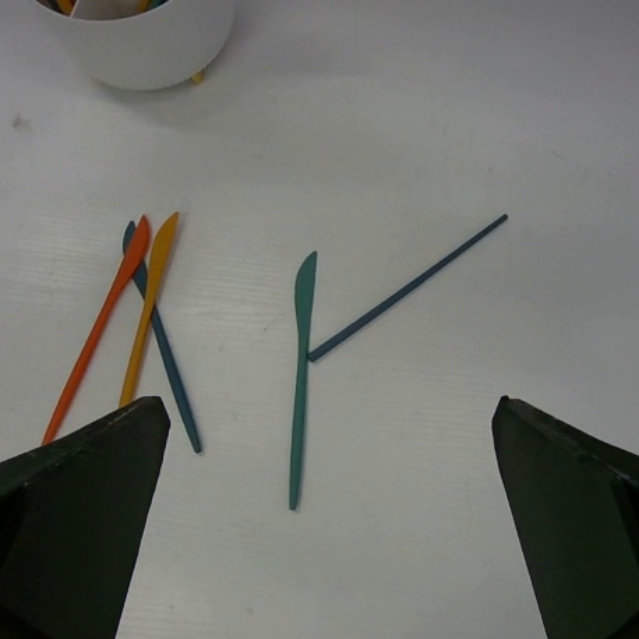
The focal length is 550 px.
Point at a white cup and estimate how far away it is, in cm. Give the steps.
Position in the image: (152, 49)
Edge pixels: (62, 45), (222, 45)
Apparent size = 222 − 62 = 160 px
Real size ≈ 11.7 cm
Distance = focal length × real size ÷ apparent size = 550 × 11.7 ÷ 160 = 40.2 cm
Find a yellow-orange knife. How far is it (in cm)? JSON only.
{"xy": [161, 247], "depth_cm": 41.9}
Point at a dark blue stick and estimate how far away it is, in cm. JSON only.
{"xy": [140, 278], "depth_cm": 41.8}
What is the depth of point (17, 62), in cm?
46.4
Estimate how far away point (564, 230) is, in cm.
41.7
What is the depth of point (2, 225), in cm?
43.3
